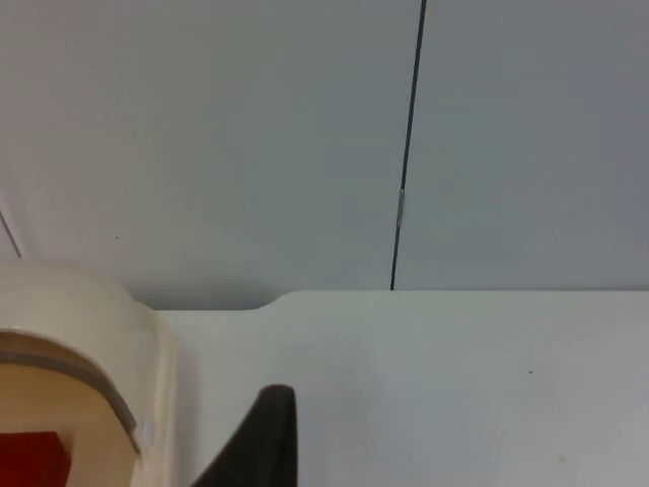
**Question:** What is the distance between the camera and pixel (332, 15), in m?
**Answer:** about 0.47 m

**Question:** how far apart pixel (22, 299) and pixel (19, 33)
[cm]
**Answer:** about 25 cm

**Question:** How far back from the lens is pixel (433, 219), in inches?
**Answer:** about 24 in

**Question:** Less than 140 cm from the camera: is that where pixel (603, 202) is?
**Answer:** yes

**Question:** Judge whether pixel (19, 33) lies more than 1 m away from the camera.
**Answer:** no

